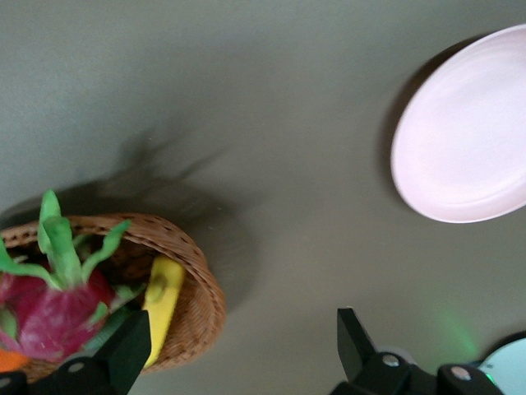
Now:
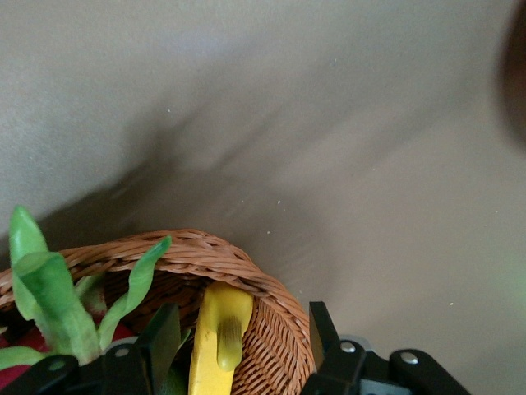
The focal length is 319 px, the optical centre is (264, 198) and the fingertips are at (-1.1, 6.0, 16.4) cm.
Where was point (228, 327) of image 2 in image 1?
[156, 280]
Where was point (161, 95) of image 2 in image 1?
[147, 129]
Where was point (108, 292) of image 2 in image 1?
[94, 247]
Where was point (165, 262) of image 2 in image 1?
[129, 234]
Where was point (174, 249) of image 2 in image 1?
[137, 227]
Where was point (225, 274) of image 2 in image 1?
[166, 249]
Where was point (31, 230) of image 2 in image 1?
[53, 201]
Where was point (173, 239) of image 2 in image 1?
[136, 221]
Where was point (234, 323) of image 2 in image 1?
[162, 278]
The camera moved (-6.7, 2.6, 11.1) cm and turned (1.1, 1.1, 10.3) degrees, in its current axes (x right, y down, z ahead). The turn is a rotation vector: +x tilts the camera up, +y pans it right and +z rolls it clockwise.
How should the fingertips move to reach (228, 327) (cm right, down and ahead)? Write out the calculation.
In image 1: (156, 280)
Lens distortion: small
Corrected for the turn = (156, 280) rotated by (-1.1, -1.1, -10.3) degrees = (166, 306)
Disparity in x = 166 − 228 = -62 px
Pixels from centre = 166 − 264 = -98 px
Depth = (focal length × move right − pixels from centre × move ahead) ÷ disparity = (319 × (-6.7) − (-98) × 11.1) ÷ (-62) = (-2137.3 − (-1087.8)) ÷ (-62) = -1049.5 ÷ (-62) = 16.9 cm
Right of the camera = (x − centre x) × depth ÷ focal length = (228 − 264) × 16.9 ÷ 319 = -1.9 cm
Down from the camera = (y − centre y) × depth ÷ focal length = (327 − 198) × 16.9 ÷ 319 = 6.8 cm
Offset = (right, down, depth) − fingertips = (-1.9, 6.8, 16.9) − (-1.1, 6.0, 16.4) = (-0.8, 0.8, 0.5) cm
If I closed now, would that point be between the fingertips? yes
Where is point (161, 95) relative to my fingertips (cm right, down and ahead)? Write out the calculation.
In image 1: (147, 129)
Lens distortion: small
Corrected for the turn = (147, 129) rotated by (-1.1, -1.1, -10.3) degrees = (130, 157)
Disparity in y = 157 − 95 = 62 px
Pixels from centre = 157 − 198 = -41 px
Depth = (focal length × move down − pixels from centre × move ahead) ÷ disparity = (319 × 2.6 − (-41) × 11.1) ÷ 62 = (829.4 − (-455.1)) ÷ 62 = 1284.5 ÷ 62 = 20.7 cm
Right of the camera = (x − centre x) × depth ÷ focal length = (161 − 264) × 20.7 ÷ 319 = -6.7 cm
Down from the camera = (y − centre y) × depth ÷ focal length = (95 − 198) × 20.7 ÷ 319 = -6.7 cm
Offset = (right, down, depth) − fingertips = (-6.7, -6.7, 20.7) − (-1.1, 6.0, 16.4) = (-5.6, -12.7, 4.3) cm
If I closed now, would that point be between the fingertips? no
